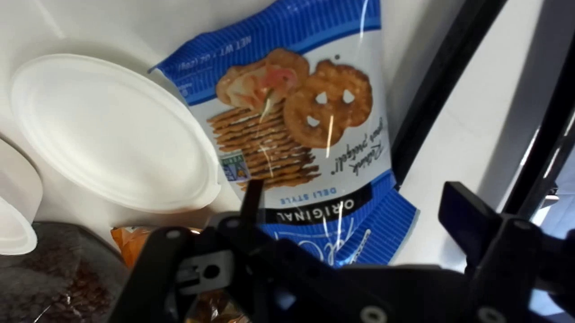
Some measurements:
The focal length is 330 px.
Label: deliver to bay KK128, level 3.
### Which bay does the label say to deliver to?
The label says to deliver to bay KK128.

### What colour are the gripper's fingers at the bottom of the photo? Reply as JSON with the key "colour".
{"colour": "black"}

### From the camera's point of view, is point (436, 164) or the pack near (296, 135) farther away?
My answer is point (436, 164).

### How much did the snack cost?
I can't tell the snack's price from this photo.

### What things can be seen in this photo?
There is a pack of pretzel snacks, an oval plate, other pale rounded items at the left edge, parts of other packaging, and black gripper parts.

